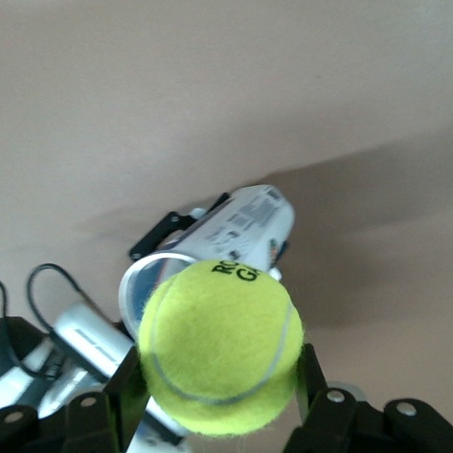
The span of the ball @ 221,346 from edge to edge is 57 millimeters.
